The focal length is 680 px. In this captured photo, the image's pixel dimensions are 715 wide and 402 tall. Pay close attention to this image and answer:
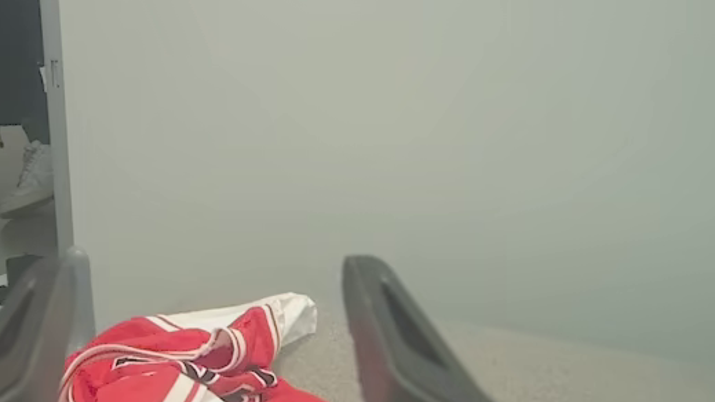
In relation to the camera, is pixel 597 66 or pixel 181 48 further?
pixel 181 48

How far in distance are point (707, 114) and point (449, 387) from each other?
74.3cm

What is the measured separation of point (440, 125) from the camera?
2.580 ft

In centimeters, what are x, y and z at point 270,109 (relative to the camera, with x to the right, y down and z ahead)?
(-10.4, -10.9, 81.1)

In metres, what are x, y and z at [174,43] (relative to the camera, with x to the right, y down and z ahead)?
(-0.220, -0.192, 0.804)

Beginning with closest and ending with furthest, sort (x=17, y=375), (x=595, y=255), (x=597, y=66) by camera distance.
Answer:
(x=17, y=375), (x=597, y=66), (x=595, y=255)

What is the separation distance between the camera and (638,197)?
775mm

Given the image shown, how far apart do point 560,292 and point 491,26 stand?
307mm

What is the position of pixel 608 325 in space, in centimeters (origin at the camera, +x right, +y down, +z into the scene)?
(27.6, 14.2, 82.2)

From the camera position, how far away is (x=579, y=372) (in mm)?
495

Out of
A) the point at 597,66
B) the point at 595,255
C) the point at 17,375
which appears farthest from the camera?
the point at 595,255

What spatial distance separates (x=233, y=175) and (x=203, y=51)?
15.7 cm

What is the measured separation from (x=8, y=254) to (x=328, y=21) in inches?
45.04

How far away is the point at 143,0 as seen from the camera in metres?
0.793

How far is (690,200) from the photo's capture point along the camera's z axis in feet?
2.518

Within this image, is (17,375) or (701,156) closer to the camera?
(17,375)

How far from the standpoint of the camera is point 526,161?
783mm

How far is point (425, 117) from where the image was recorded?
0.786 meters

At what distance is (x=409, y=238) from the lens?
83.2 centimetres

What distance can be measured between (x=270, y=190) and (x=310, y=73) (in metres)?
0.153

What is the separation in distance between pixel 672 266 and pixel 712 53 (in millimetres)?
222

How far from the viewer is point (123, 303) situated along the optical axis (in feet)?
3.063
